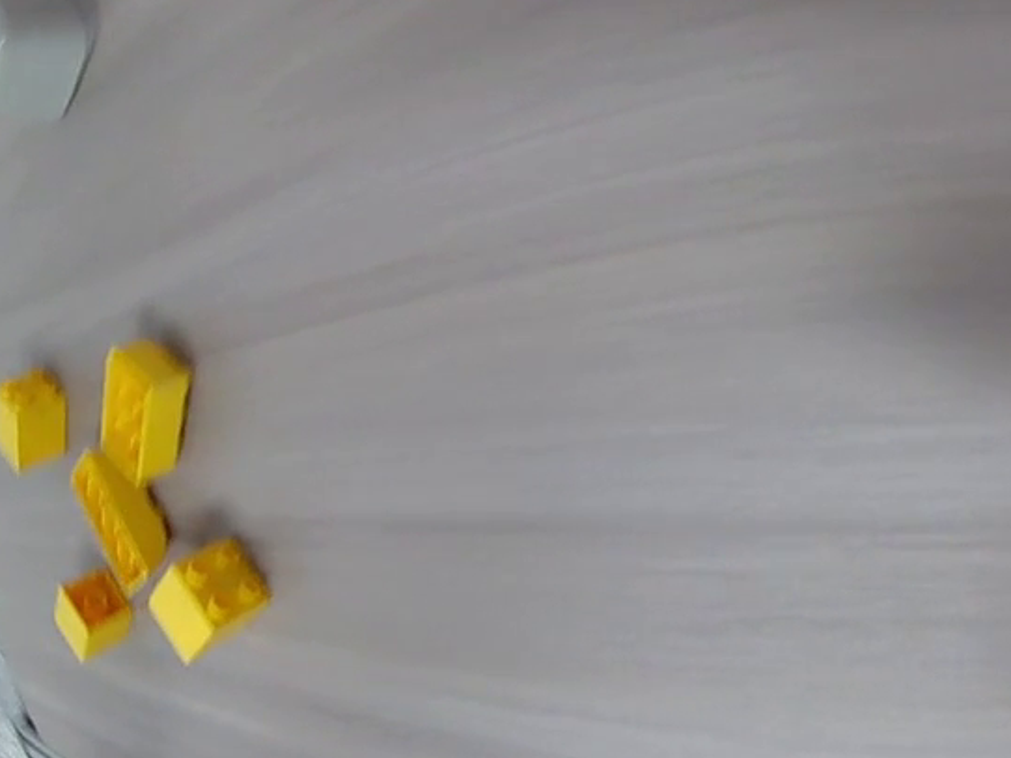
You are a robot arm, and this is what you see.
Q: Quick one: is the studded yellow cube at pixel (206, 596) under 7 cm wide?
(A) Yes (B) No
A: (A)
